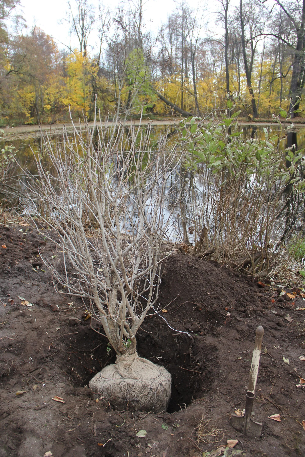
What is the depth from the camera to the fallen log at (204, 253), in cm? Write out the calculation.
Opposite edges: (196, 256), (214, 249)
True size across the line of sight ≈ 26.9 cm
Size in pixels = √((214 - 196)² + (256 - 249)²) = 19 px
Focal length ≈ 310 px
Depth = focal length × true size / size in pixels = 310 × 26.9 / 19 = 438.9 cm
